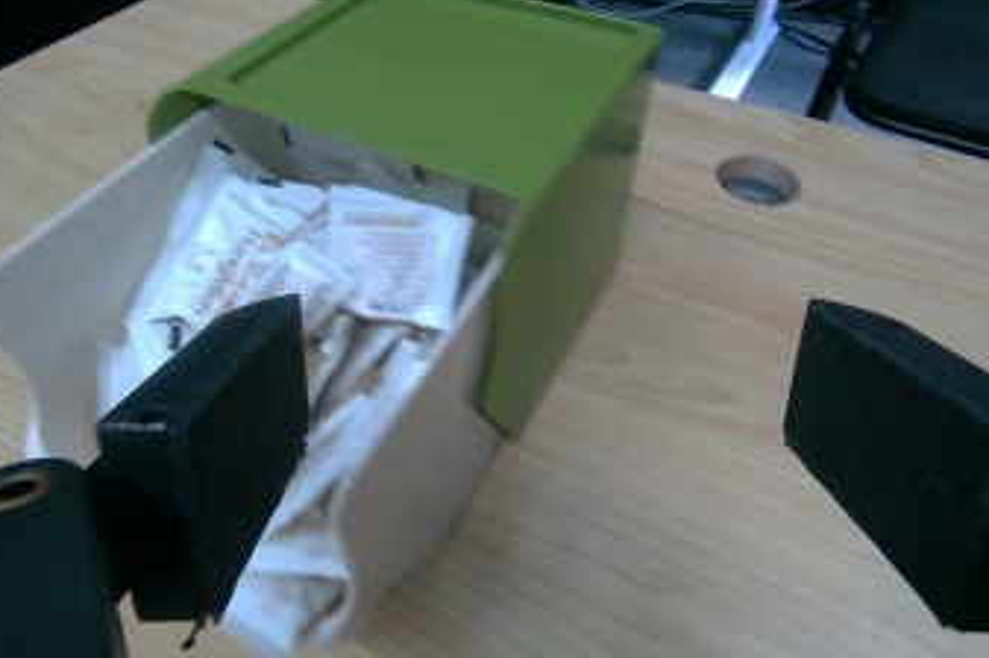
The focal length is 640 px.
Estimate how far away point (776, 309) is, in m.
0.318
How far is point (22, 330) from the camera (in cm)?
19.8
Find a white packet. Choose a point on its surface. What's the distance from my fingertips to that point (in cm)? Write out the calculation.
Where the fingertips would meet: at (533, 342), depth ~ 11.2 cm
White packet: at (400, 239), depth ~ 21.6 cm
Ahead = object depth - fingertip depth = 21.6 - 11.2 = 10.4 cm
Right of the fingertips ~ -3.7 cm
Down from the fingertips ~ -2.9 cm
Distance = sqrt(ahead**2 + right**2 + down**2) = sqrt(10.4**2 + (-3.7)**2 + (-2.9)**2) = 11.4 cm
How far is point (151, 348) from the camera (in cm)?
22.2
